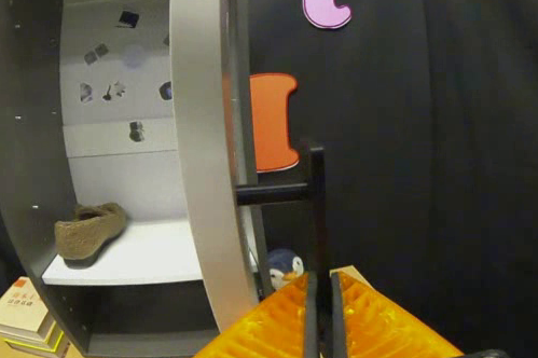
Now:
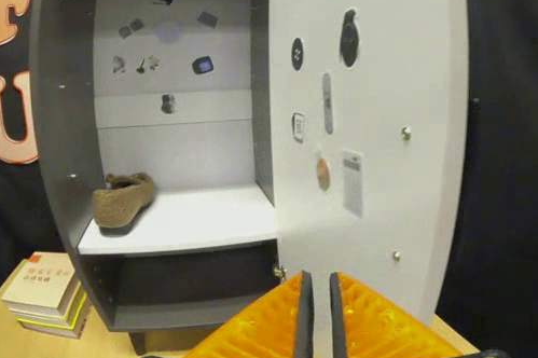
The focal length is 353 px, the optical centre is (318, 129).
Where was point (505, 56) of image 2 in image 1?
[503, 58]
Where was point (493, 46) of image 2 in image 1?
[490, 49]
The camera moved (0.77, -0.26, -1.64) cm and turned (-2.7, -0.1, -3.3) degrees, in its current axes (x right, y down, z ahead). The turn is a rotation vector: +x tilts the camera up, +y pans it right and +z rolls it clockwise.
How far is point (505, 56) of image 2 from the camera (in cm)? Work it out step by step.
In image 1: (503, 58)
Lens distortion: too large to triangulate
Depth by eye ≈ 98.7 cm
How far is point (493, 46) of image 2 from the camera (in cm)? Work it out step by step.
In image 1: (490, 49)
Lens distortion: too large to triangulate
Depth by eye ≈ 102.5 cm
